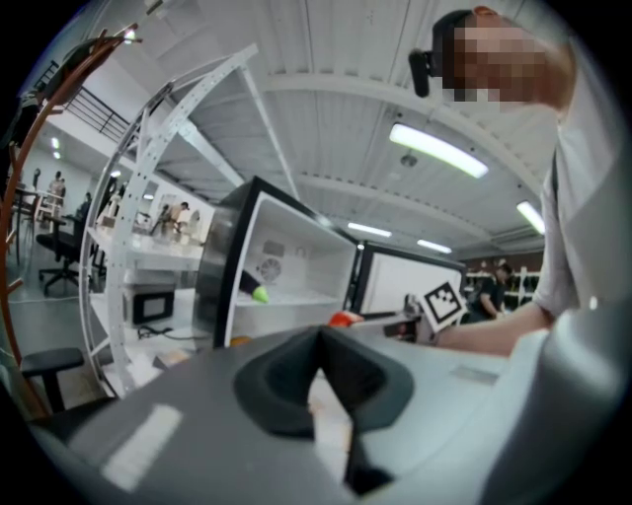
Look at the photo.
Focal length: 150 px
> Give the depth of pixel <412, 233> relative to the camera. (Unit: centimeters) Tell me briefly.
Seen from the camera, pixel <412, 233> lies at a depth of 417.2 centimeters.
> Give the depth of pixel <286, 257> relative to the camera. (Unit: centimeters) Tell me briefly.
Seen from the camera, pixel <286, 257> lies at a depth of 55.5 centimeters.
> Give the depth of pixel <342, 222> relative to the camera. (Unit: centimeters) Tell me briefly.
Seen from the camera, pixel <342, 222> lies at a depth of 446.0 centimeters.
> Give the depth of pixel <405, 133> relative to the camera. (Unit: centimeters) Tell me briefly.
Seen from the camera, pixel <405, 133> lies at a depth of 108.2 centimeters.
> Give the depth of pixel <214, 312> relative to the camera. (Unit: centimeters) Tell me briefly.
Seen from the camera, pixel <214, 312> lies at a depth of 21.4 centimeters.
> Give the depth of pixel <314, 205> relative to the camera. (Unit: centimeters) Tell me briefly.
Seen from the camera, pixel <314, 205> lies at a depth of 417.1 centimeters.
